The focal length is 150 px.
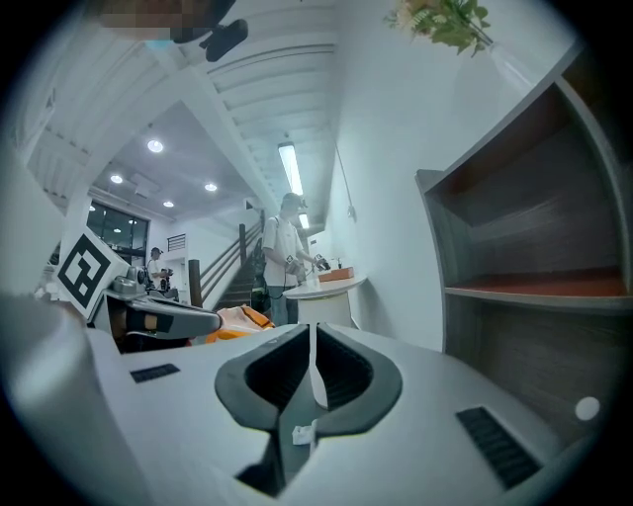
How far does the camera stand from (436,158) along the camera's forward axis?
31.8 centimetres

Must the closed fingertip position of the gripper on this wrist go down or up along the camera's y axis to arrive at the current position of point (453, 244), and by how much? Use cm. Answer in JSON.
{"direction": "up", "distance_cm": 7.1}

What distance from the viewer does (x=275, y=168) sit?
2216mm

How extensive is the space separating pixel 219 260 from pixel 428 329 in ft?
12.45

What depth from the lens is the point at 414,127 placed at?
0.35 m

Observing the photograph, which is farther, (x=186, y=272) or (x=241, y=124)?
(x=186, y=272)

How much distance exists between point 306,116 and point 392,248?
1.75 m

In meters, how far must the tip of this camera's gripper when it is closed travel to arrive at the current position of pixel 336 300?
0.70

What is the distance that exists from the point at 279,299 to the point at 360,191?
3.789 ft

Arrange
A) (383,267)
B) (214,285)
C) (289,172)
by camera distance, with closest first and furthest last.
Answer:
(383,267), (289,172), (214,285)

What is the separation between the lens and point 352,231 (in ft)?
4.87

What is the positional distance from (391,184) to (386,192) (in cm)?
6.4

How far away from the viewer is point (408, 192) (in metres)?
0.49

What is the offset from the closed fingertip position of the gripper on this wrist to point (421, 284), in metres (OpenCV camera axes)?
(0.415, 0.067, 0.395)

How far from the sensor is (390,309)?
822 mm

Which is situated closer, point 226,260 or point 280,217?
point 280,217

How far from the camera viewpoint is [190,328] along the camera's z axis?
11.6 centimetres

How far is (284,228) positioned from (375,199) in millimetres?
814

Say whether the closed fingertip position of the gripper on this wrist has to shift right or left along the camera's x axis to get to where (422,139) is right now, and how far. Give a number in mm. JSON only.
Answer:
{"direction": "right", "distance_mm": 342}

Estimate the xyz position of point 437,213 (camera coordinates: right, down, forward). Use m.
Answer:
(0.259, -0.084, 0.262)

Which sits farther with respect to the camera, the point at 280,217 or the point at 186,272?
the point at 186,272

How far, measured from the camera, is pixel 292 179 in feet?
6.74

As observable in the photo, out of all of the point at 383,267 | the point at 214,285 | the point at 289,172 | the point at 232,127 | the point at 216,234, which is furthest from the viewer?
the point at 216,234

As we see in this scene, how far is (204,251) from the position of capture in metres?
2.99

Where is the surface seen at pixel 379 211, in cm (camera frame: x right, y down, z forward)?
(36.3, -23.7, 80.5)

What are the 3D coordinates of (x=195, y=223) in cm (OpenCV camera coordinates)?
(-279.6, -68.1, 288.1)

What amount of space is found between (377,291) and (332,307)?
431 mm
